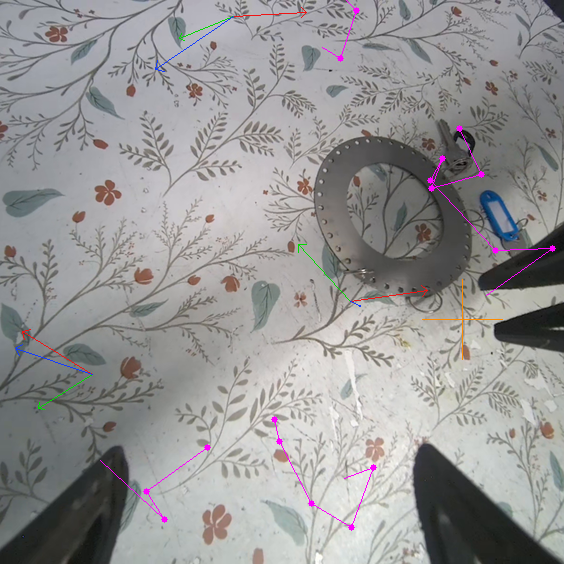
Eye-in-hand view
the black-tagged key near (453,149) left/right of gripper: right
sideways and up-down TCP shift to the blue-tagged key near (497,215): right: 210 mm, up: 10 mm
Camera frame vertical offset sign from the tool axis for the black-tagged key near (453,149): up
